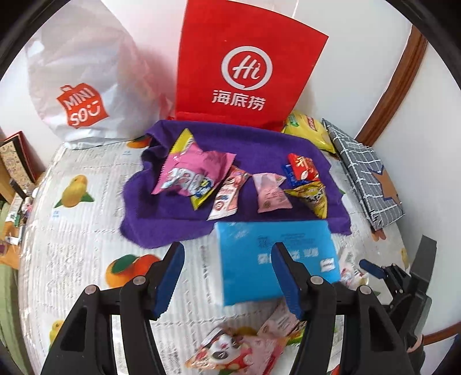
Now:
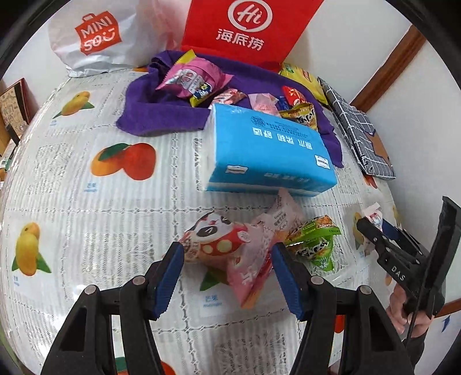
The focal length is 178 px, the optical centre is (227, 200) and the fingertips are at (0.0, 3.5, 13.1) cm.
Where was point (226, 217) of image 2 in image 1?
[236, 332]
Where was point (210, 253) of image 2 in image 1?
[223, 368]
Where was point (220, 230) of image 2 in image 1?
[231, 355]
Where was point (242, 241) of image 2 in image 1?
[247, 365]
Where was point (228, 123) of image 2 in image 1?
[233, 252]
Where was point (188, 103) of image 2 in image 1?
[190, 204]
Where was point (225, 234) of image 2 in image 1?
[234, 358]
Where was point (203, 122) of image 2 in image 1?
[207, 232]
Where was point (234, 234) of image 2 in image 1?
[241, 359]
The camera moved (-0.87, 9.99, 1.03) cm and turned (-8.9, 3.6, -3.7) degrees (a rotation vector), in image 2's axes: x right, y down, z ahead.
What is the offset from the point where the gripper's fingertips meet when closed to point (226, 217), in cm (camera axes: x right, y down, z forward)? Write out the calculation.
In image 1: (236, 332)
Lens distortion: too large to triangulate
Depth ~ 18.5 cm
Right of the camera = (x - centre x) * depth / focal length = (226 - 227) * 18.5 / 178 = -0.1 cm
Down from the camera = (y - centre y) * depth / focal length = (217 - 200) * 18.5 / 178 = 1.8 cm
Offset = (right, down, depth) - fingertips = (-0.1, 1.8, 18.5) - (0.0, 3.5, 13.1) = (-0.1, -1.7, 5.4) cm
Is that point where the fingertips would close? no
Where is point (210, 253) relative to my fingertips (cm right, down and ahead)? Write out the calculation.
In image 1: (223, 368)
Lens distortion: too large to triangulate
Depth ~ 12.2 cm
Right of the camera = (x - centre x) * depth / focal length = (210 - 227) * 12.2 / 178 = -1.2 cm
Down from the camera = (y - centre y) * depth / focal length = (253 - 200) * 12.2 / 178 = 3.6 cm
Offset = (right, down, depth) - fingertips = (-1.2, 3.6, 12.2) - (0.0, 3.5, 13.1) = (-1.2, 0.1, -0.9) cm
Is that point where the fingertips would close? yes
